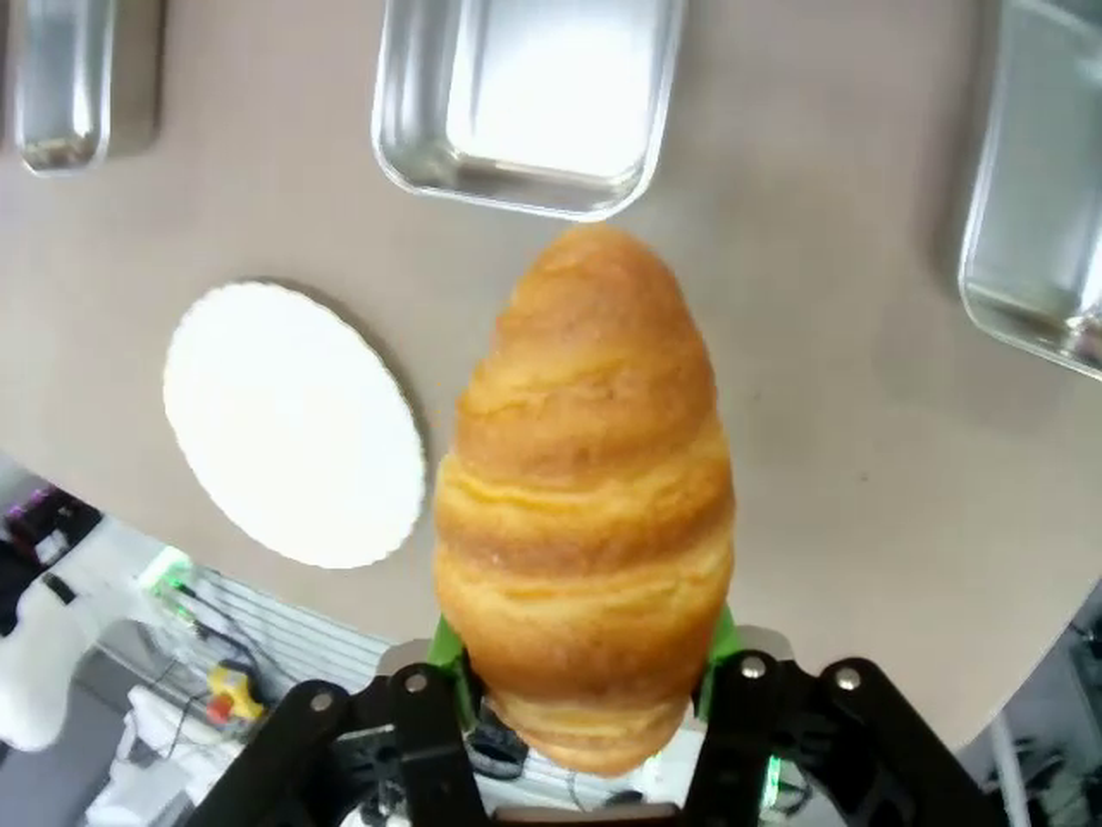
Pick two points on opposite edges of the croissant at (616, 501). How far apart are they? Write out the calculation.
Real span ≈ 5.3 cm
Endpoints: (436, 495), (734, 506)
Apparent span = √((734 - 436)² + (506 - 495)²) = 298 px
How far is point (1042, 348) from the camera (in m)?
0.217
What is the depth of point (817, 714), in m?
0.091
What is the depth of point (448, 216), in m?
0.318
